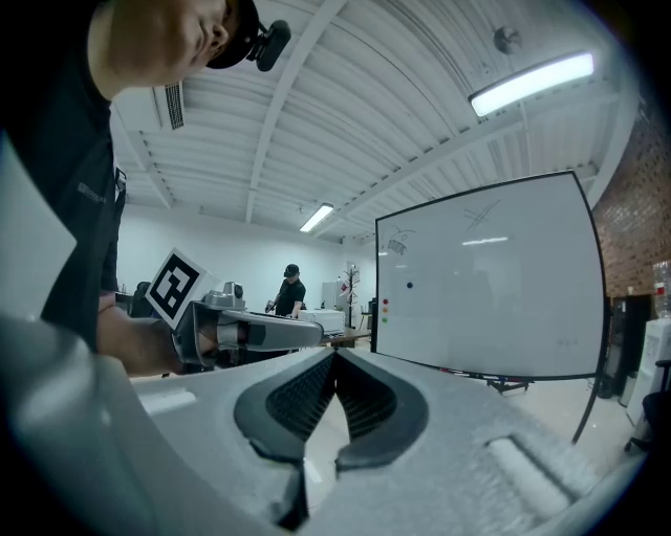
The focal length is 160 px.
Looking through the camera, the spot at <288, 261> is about 373 centimeters away.
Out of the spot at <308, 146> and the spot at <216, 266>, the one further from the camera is the spot at <216, 266>.
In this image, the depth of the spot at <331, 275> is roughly 425 centimeters.
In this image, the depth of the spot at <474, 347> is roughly 53 centimeters.
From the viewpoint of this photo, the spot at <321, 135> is 149 centimeters away.
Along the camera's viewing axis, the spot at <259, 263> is 338 centimeters out.
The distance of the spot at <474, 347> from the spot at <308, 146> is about 236 centimeters.
